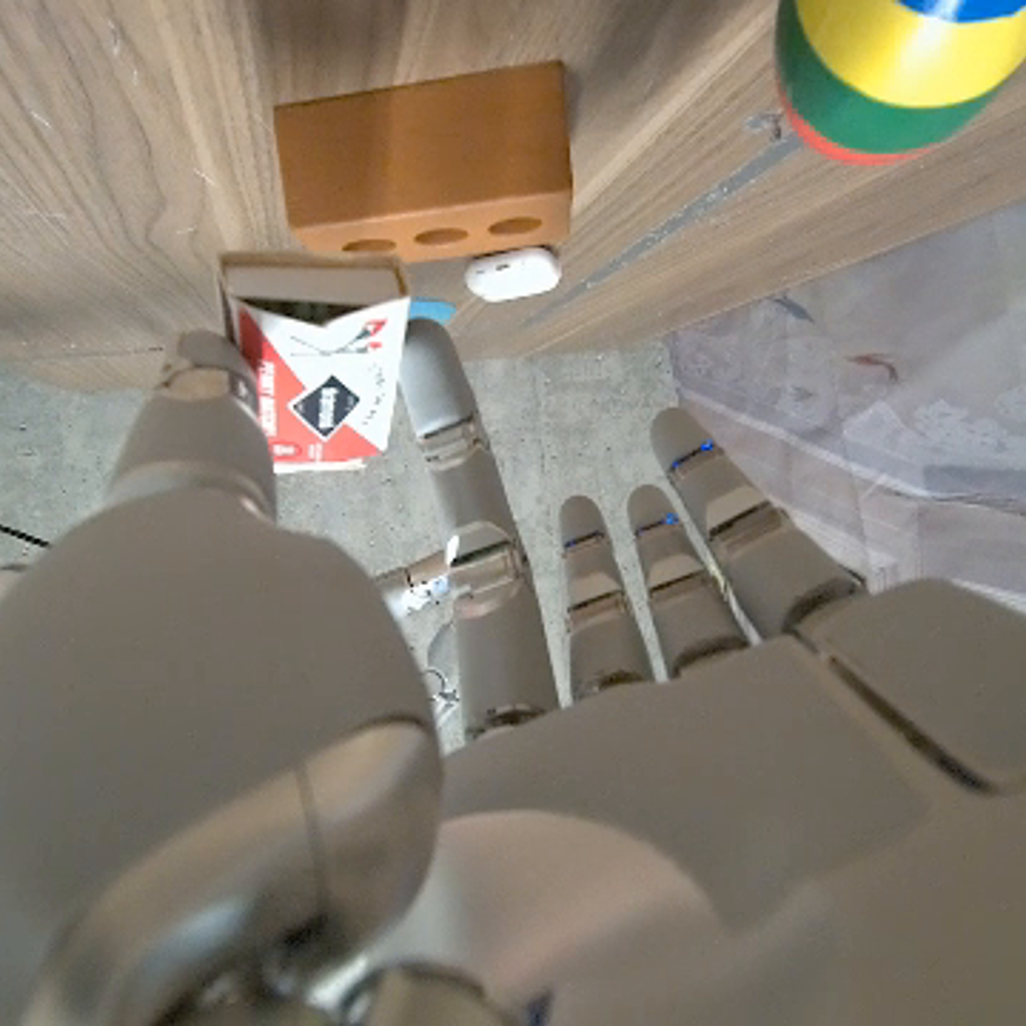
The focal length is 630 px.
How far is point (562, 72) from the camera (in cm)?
21.5
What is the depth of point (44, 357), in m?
0.545
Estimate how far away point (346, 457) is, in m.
0.142
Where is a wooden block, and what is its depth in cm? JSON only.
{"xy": [426, 166], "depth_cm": 21.8}
